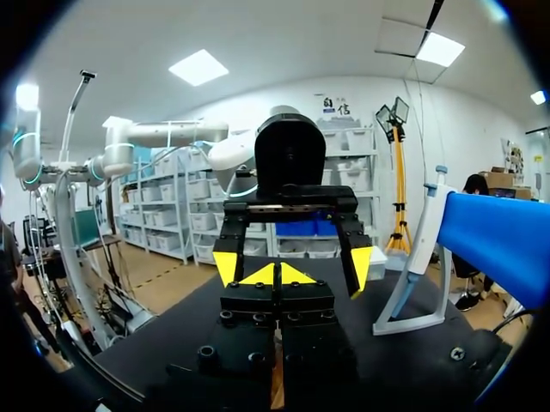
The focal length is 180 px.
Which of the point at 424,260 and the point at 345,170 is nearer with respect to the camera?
the point at 424,260

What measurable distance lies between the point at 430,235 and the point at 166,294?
2.15 metres

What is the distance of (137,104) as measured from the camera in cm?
209.8

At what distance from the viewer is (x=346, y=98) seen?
6.828 feet

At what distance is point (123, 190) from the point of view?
2.93 m

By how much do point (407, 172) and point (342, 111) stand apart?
1199mm

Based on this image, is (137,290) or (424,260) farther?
(137,290)

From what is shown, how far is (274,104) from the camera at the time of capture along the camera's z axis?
236.9cm

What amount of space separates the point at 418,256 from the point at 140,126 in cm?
79.5

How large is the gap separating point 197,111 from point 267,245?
2633 millimetres

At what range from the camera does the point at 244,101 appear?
2.50 meters

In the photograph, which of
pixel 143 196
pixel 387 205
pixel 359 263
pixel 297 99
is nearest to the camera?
pixel 359 263

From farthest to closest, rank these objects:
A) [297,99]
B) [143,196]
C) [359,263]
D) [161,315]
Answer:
[143,196] → [297,99] → [161,315] → [359,263]

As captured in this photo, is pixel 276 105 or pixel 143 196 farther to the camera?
pixel 143 196

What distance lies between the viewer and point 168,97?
2236mm

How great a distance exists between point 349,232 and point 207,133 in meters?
0.65

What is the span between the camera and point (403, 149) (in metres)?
1.91

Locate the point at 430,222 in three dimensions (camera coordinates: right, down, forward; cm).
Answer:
(18.8, 2.8, 16.4)

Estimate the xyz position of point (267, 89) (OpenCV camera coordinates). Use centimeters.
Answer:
(-16.6, -167.9, 238.3)

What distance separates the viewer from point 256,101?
8.021 ft

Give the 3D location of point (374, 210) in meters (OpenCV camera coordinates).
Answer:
(1.175, 0.127, 2.012)

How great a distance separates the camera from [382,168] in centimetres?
200.8

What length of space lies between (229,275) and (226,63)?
98.30 inches
